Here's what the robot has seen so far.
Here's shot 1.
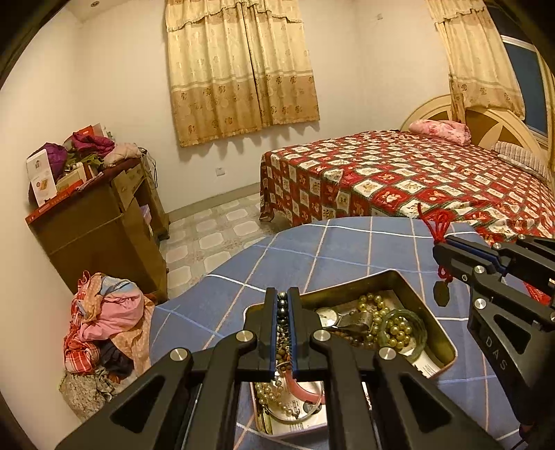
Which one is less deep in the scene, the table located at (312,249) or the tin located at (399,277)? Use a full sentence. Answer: Of the table located at (312,249) and the tin located at (399,277), the camera is closer to the tin.
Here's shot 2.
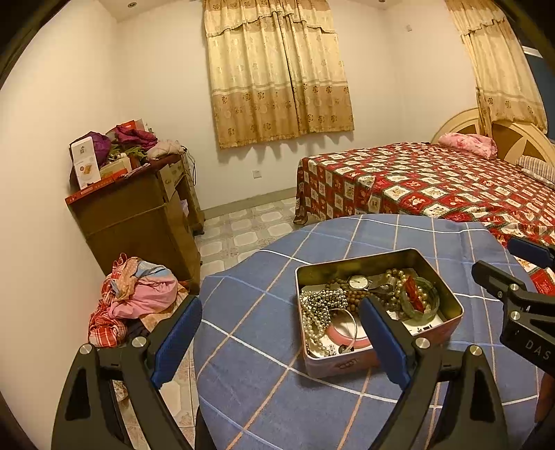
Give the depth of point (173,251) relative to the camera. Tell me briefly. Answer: The depth at point (173,251) is 1071 mm.
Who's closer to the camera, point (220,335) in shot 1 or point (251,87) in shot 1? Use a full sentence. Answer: Weighing point (220,335) in shot 1 against point (251,87) in shot 1 for camera distance, the nearer is point (220,335) in shot 1.
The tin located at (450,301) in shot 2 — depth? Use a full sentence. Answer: The tin located at (450,301) in shot 2 has a depth from the camera of 202 mm.
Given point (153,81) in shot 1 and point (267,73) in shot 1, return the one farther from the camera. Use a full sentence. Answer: Between point (153,81) in shot 1 and point (267,73) in shot 1, the one lying at greater depth is point (267,73) in shot 1.
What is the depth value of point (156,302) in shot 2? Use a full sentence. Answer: Measured from the camera, point (156,302) in shot 2 is 891 mm away.
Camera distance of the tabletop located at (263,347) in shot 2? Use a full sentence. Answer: The range from the camera to the tabletop located at (263,347) in shot 2 is 243 mm.
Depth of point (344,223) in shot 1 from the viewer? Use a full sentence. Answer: The image puts point (344,223) in shot 1 at a depth of 427 mm.
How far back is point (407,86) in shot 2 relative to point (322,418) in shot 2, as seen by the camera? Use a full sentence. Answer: Relative to the camera, point (407,86) in shot 2 is deeper than point (322,418) in shot 2 by 1774 mm.
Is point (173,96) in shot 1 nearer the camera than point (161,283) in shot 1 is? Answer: no
